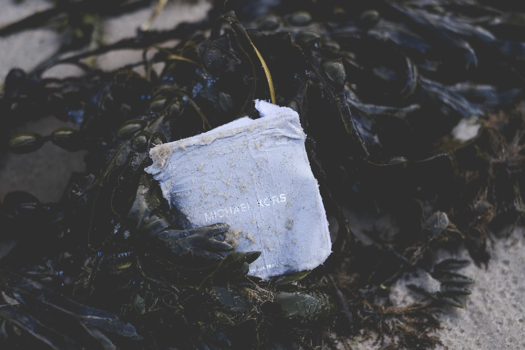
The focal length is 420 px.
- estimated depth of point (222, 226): 24 cm
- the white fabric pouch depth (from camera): 25 cm
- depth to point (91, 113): 31 cm
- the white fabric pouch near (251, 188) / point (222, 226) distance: 3 cm
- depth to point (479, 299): 27 cm
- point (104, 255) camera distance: 25 cm
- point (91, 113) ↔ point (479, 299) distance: 30 cm
